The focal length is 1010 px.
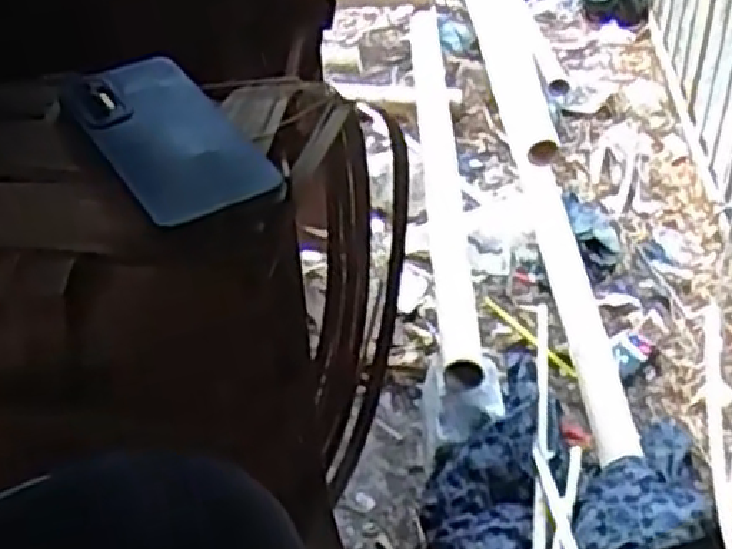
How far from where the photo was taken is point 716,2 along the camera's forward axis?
2021mm

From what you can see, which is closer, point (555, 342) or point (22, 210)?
point (22, 210)

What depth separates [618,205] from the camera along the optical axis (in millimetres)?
1959

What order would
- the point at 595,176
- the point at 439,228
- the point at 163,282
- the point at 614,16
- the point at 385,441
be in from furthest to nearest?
1. the point at 614,16
2. the point at 595,176
3. the point at 439,228
4. the point at 385,441
5. the point at 163,282

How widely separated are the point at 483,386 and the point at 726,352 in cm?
49.7

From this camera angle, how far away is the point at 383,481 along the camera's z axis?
4.889 ft

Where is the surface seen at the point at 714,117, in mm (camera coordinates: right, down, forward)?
(709, -321, 2080)

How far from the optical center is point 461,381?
4.732 feet

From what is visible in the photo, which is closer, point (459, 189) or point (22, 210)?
point (22, 210)

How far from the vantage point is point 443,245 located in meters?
1.80

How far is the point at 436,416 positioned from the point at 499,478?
0.12 meters

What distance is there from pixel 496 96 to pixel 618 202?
0.36 meters

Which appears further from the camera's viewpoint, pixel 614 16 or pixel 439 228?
pixel 614 16

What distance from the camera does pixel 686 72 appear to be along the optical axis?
2.17m

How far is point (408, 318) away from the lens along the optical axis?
167.4 cm

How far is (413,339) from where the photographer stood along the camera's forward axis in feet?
5.47

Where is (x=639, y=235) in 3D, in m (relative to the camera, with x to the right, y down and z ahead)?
(0.502, -0.075, 1.891)

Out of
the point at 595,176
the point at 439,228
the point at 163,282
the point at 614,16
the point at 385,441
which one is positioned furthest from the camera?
the point at 614,16

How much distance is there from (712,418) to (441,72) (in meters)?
0.92

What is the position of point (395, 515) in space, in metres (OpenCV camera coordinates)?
(0.039, 0.332, 1.455)

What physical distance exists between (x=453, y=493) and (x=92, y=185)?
0.96 meters

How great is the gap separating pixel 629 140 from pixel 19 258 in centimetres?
174.8

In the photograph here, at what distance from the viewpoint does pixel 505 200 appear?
1935mm
